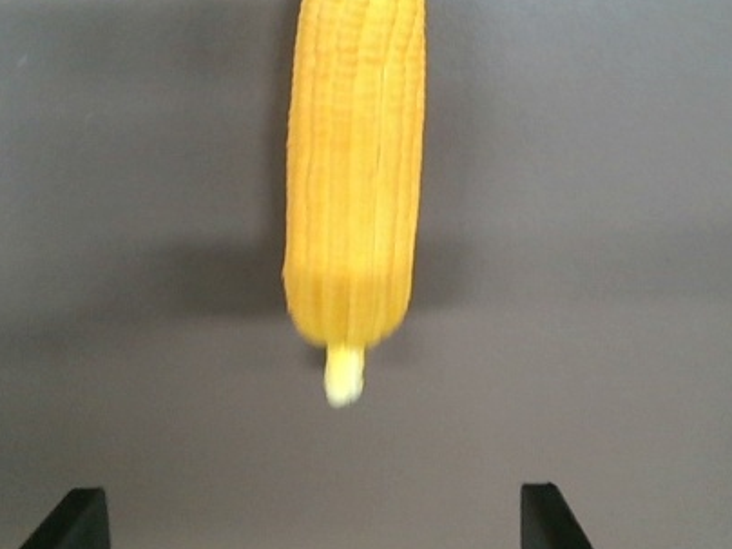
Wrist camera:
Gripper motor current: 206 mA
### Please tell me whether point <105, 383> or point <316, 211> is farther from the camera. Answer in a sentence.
Between point <105, 383> and point <316, 211>, the object deeper in the scene is point <105, 383>.

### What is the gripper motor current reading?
The gripper motor current is 206 mA.

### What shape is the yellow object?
It is long and roughly cylindrical, with a rounded lower end.

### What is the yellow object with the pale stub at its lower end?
It looks like an ear of corn.

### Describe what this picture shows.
A yellow ear of corn with a pale stub at its end lies on a plain grey surface, with two dark gripper tips showing at the bottom edge.

